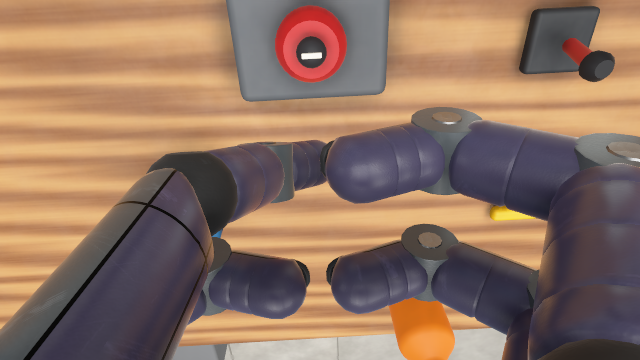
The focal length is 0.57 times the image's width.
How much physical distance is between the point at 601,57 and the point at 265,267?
0.350 m

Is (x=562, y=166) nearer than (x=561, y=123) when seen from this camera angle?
Yes

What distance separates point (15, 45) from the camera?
0.410m

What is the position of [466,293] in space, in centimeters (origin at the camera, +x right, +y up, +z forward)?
(4.5, -3.5, 11.3)

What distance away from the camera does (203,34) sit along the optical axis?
1.346 ft

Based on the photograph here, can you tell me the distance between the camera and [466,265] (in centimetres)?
11.5

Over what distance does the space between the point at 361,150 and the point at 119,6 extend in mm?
415

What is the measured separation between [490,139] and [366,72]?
1.031ft

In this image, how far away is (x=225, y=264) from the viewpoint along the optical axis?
121 mm

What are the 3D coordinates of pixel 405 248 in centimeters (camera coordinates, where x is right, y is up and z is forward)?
(2.9, -2.3, 12.3)

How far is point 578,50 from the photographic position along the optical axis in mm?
356

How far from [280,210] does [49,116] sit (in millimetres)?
312

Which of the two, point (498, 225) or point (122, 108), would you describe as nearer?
point (122, 108)

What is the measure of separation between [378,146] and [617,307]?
2.26 inches

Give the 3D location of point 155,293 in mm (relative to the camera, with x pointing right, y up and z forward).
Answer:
(-25, -18, 57)

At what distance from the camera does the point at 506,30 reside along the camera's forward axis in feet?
1.376

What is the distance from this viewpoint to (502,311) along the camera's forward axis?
4.21 inches

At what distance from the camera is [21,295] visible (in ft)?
1.991

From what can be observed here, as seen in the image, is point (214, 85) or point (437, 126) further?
point (214, 85)

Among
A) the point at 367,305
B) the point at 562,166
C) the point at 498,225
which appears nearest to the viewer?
the point at 562,166

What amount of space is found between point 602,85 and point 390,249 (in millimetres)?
487

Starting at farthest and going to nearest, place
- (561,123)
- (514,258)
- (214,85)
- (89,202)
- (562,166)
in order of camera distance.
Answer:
(514,258)
(89,202)
(561,123)
(214,85)
(562,166)

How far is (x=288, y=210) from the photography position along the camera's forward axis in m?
0.538
